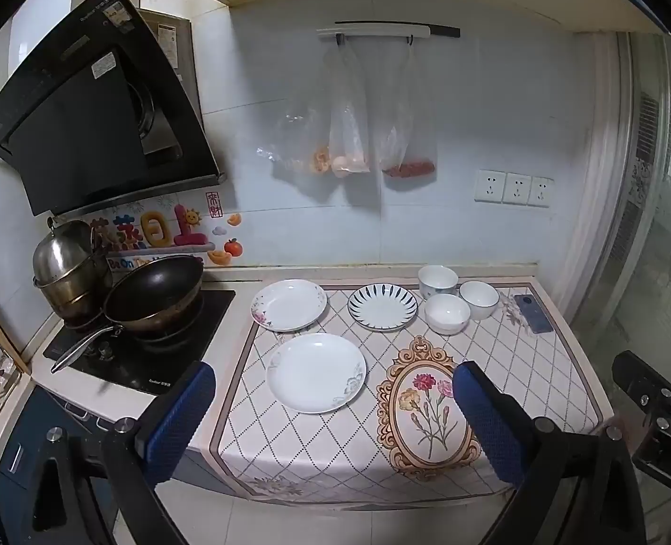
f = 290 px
Work out how far the blue-striped plate @ <383, 306> is from the camera's viewpoint.
Answer:
0.751 m
Work out how far the point at <545, 437> is from the camera's viewpoint.
Answer:
0.059 m
Work out how far the pink-flowered plate @ <289, 305> is from the camera's viewpoint.
Answer:
0.778 m
Work out how far the phone @ <533, 313> is from the camera's viewpoint.
Answer:
0.667 m
Work out how far the point at <327, 365> is from the camera's viewpoint.
Answer:
0.602 m
Work out how far the wok @ <153, 296> is from the camera's viewpoint.
Answer:
0.725 m
Let me know the depth of the point at <569, 177>.
Answer:
0.615 m
